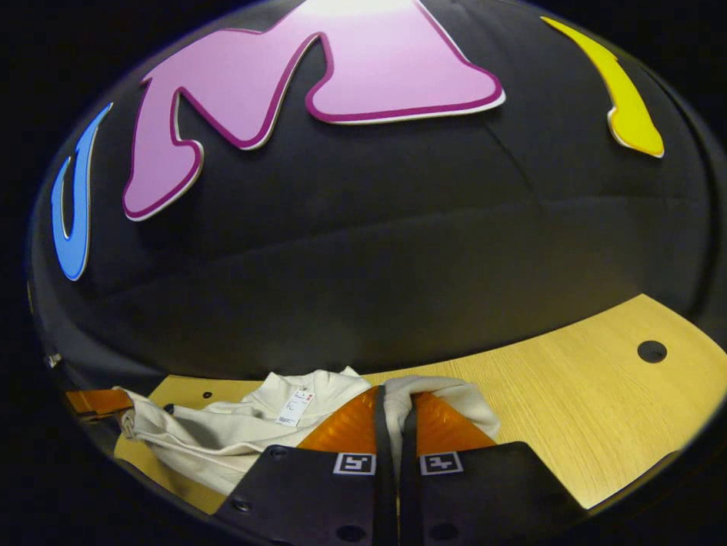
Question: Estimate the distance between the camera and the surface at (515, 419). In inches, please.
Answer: 7.3 inches.

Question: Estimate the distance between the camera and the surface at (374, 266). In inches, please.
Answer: 8.6 inches.

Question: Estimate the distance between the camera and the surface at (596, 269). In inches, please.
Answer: 8.4 inches.

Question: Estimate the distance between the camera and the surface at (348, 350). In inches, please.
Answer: 11.5 inches.

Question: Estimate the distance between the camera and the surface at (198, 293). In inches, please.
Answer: 9.5 inches.

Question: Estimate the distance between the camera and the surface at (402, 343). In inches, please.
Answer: 11.1 inches.

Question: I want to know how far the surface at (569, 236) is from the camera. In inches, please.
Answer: 7.5 inches.

